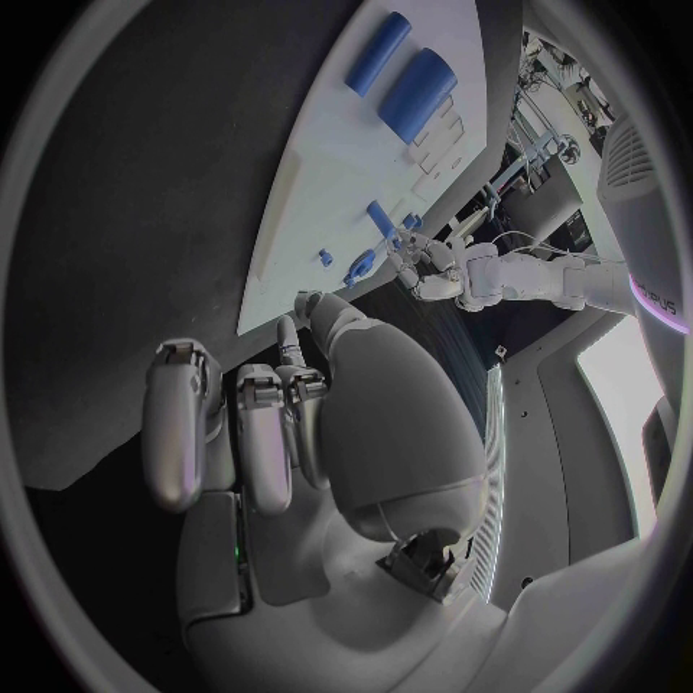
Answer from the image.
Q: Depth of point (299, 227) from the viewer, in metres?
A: 0.150
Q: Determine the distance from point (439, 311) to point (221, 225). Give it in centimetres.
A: 236.3
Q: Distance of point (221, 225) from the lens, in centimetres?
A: 11.3
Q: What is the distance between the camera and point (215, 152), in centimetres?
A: 7.0
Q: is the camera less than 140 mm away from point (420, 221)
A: No
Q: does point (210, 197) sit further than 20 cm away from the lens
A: No
